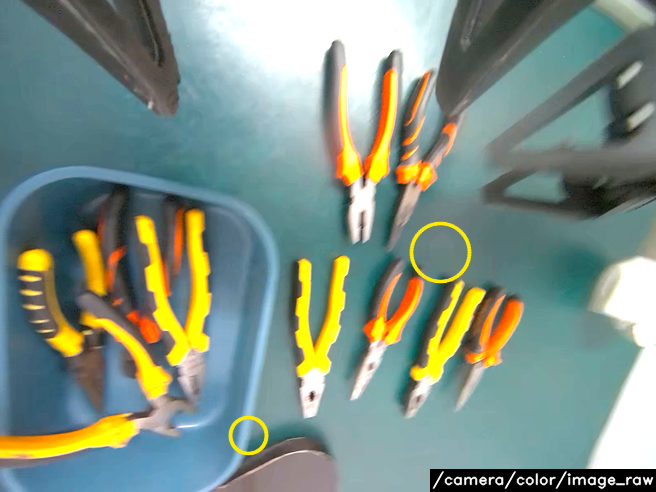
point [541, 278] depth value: 15.5 inches
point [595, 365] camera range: 19.3 inches
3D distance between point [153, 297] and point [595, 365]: 26.6 inches
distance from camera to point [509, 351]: 16.3 inches
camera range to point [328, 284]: 11.7 inches
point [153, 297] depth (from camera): 8.1 inches
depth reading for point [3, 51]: 7.0 inches
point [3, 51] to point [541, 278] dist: 22.9 inches
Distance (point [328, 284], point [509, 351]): 12.2 inches
